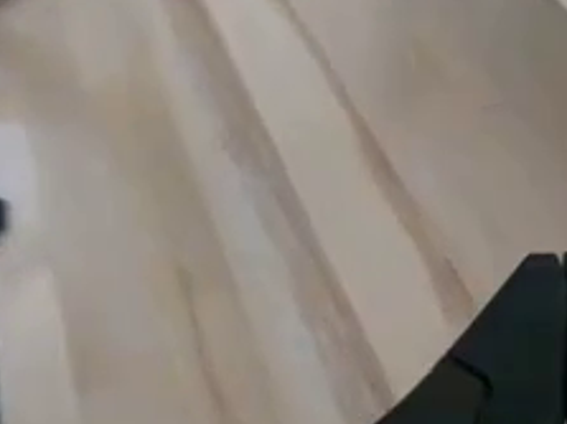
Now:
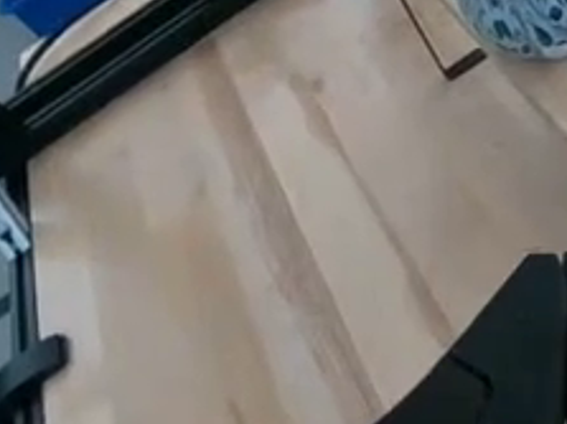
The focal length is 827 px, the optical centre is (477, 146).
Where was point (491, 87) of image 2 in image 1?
out of view
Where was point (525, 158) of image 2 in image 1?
[481, 12]
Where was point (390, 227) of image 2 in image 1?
[339, 84]
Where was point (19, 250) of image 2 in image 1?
out of view
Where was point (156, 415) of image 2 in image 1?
[99, 276]
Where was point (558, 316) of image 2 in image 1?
on the gripper
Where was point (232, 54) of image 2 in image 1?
out of view
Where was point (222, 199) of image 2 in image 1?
[163, 57]
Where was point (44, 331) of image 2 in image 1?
out of view
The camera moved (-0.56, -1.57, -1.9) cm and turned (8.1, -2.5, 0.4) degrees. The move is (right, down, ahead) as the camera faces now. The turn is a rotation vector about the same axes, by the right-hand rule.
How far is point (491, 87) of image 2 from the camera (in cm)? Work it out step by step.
Same point in image 1: out of view, so can't triangulate
Estimated depth ~ 50.4 cm
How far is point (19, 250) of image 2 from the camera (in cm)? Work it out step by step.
Same point in image 1: out of view, so can't triangulate
Estimated depth ~ 59.5 cm
